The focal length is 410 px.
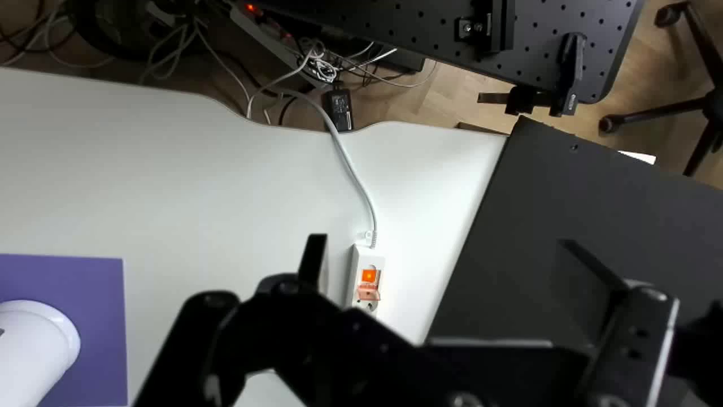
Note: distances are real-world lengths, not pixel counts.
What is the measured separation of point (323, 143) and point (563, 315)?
1.752ft

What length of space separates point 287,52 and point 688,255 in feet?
3.63

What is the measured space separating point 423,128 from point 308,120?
34.78 inches

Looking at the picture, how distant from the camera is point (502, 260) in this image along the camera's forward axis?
2.324 feet

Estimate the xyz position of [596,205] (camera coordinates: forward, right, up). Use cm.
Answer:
(69.6, 39.2, 0.0)

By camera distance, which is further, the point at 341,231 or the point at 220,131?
the point at 341,231

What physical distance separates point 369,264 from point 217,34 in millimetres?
1038

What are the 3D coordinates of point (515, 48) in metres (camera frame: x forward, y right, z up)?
(0.601, 0.221, 0.228)

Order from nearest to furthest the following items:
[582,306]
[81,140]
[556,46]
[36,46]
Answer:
[582,306]
[81,140]
[556,46]
[36,46]

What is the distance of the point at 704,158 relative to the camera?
64.74 inches

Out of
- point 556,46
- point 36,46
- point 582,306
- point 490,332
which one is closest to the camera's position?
point 582,306

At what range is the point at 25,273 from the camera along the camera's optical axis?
578 mm

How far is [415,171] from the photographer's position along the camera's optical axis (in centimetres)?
64.2

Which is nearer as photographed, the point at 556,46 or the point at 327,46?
the point at 556,46

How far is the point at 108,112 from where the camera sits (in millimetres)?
540

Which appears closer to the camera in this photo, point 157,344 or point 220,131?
point 220,131

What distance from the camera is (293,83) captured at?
1.40 m

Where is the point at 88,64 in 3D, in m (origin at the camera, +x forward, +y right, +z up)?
(1.258, -0.832, 0.429)

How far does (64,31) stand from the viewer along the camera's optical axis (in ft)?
4.01

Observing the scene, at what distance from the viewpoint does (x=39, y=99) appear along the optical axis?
20.48 inches

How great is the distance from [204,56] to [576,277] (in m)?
1.41

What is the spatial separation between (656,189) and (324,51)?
0.90 metres

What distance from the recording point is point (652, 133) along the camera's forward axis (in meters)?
1.81
